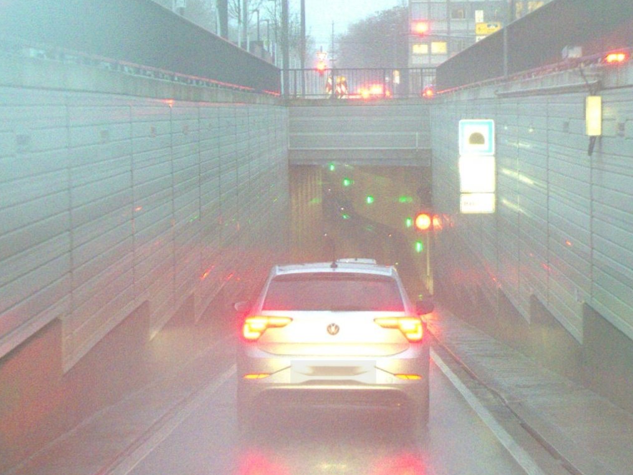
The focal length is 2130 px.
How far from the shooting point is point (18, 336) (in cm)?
1414

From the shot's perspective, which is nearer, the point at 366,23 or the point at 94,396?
the point at 94,396

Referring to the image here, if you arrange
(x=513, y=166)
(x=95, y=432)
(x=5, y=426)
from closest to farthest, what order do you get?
(x=5, y=426), (x=95, y=432), (x=513, y=166)

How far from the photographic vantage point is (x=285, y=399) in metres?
17.7

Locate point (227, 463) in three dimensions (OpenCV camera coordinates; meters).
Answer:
(-0.74, 1.86, 17.71)

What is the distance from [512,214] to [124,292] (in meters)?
17.7

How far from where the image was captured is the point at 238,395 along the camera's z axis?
17564mm

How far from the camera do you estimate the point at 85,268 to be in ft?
57.3

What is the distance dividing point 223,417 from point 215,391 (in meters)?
0.24

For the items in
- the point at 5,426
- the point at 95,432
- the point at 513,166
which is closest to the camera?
the point at 5,426

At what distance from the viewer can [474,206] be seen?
3723cm

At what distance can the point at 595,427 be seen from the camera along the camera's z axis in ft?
121

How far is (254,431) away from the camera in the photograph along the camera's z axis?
17474mm

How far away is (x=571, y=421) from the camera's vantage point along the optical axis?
121ft

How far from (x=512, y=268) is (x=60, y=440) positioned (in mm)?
22195

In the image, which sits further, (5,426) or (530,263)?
(530,263)

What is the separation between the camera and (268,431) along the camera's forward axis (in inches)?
693

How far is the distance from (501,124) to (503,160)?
612 mm

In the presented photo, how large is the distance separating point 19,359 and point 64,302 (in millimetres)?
1877

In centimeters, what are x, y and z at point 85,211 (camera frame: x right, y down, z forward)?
(-188, -21, 1738)

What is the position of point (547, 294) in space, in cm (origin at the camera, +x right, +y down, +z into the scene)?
(329, 81, 3029)

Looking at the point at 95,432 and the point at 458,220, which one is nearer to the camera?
the point at 95,432

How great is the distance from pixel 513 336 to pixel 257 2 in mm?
7292
